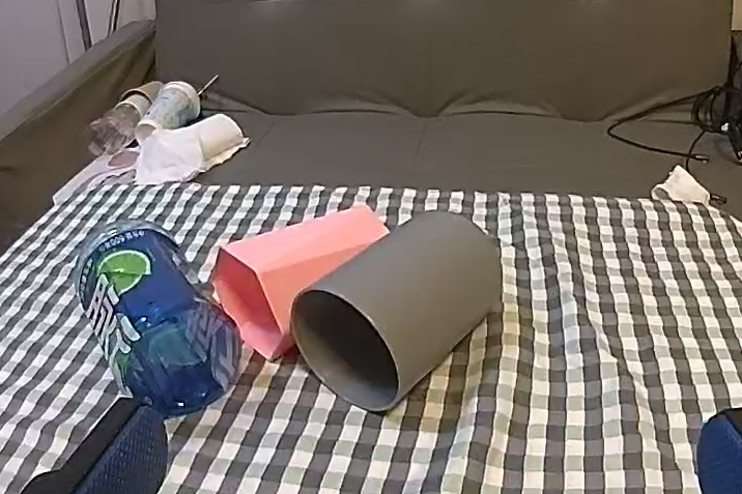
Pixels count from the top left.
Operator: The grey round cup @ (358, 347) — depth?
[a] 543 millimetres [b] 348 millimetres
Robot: b
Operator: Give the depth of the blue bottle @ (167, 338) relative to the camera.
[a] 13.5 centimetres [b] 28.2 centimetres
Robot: b
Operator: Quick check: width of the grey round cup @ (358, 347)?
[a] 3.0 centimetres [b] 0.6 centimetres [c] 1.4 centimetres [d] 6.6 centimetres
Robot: d
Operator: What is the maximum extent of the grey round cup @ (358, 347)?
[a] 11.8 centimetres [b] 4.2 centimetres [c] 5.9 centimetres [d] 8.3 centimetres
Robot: a
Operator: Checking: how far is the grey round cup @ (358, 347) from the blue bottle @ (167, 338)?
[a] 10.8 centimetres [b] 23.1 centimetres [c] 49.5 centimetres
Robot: a
